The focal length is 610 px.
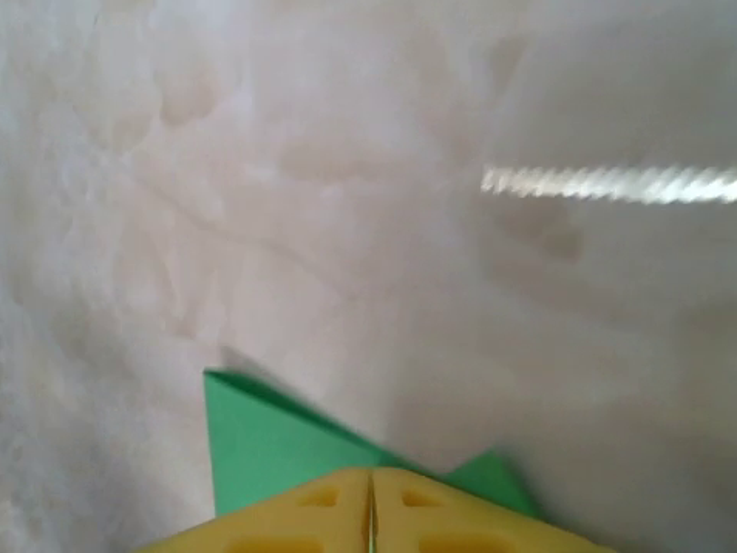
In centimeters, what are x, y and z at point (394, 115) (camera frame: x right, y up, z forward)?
(0.4, 2.2, 8.3)

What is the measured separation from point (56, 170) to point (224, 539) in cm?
12.9

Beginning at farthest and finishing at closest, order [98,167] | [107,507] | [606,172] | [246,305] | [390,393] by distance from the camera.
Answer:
[107,507]
[98,167]
[246,305]
[390,393]
[606,172]

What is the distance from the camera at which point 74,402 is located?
18.6 centimetres

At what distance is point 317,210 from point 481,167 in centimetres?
3.1

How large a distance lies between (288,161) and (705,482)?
72 mm

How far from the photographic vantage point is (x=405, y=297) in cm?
8.7

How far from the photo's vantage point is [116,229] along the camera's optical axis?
144 millimetres

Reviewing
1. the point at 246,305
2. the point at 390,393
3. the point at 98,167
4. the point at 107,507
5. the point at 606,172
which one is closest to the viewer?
the point at 606,172

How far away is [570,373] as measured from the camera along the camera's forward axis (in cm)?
7.2

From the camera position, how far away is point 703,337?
0.202ft

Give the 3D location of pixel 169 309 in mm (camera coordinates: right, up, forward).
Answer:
(-44, -7, 133)

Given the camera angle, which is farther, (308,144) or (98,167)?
(98,167)

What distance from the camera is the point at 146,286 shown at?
5.46 inches

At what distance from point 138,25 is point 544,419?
0.107m

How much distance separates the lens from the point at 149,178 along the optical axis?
130mm

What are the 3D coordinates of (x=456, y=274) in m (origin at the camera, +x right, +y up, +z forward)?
(0.012, 0.000, 0.081)

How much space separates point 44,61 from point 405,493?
143 mm

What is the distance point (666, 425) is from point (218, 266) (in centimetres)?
8.2

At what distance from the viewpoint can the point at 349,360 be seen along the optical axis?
0.098m

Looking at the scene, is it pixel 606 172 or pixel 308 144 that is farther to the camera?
pixel 308 144

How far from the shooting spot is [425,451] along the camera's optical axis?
3.58 inches

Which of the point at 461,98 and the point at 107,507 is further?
the point at 107,507
